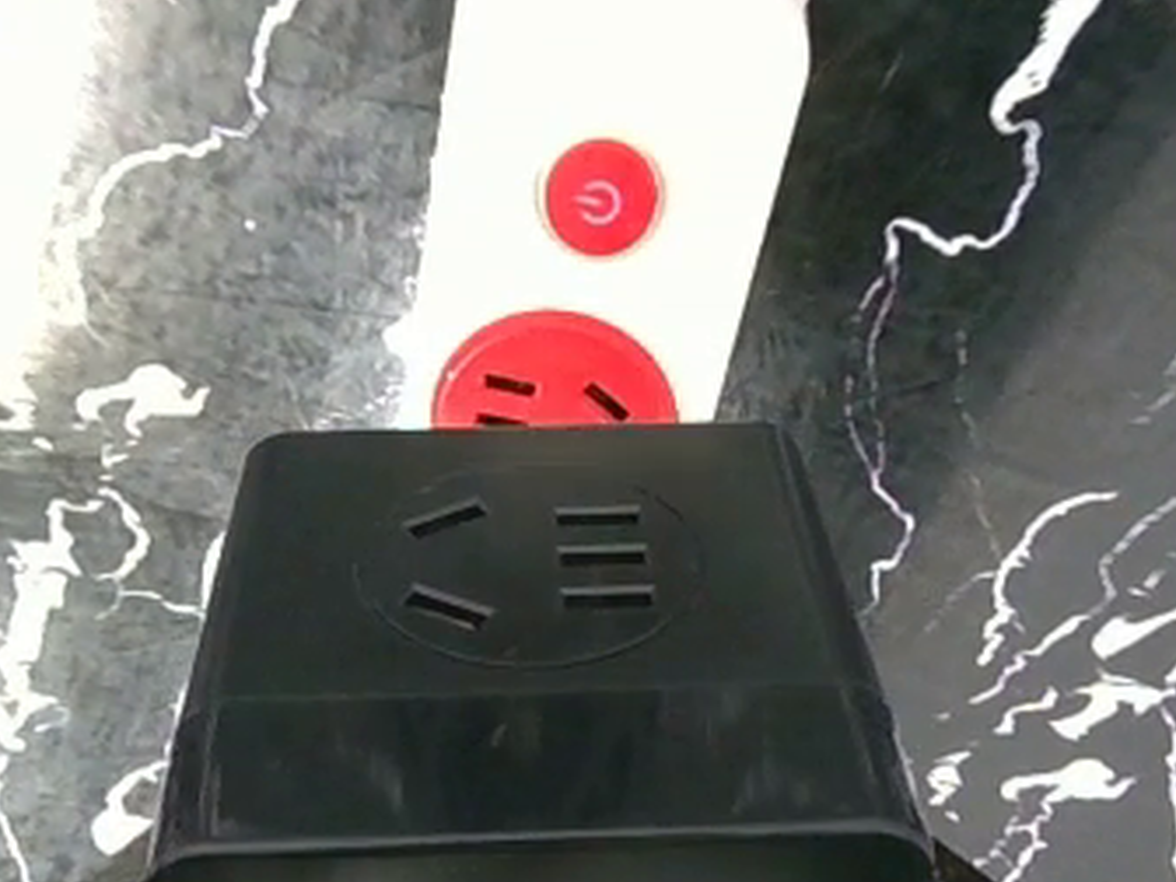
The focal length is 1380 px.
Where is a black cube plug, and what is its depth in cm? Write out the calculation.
Pixel: (537, 852)
Endpoints: (160, 847), (919, 824)
Span in pixels = sqrt((919 - 160)^2 + (847 - 824)^2) = 759 px
Real span ≈ 5.5 cm
Depth = focal length * real span / span in pixels = 1380 * 5.5 / 759 = 10.0 cm
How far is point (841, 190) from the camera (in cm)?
20.9
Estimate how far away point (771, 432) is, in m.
0.141
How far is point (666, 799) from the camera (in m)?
0.100
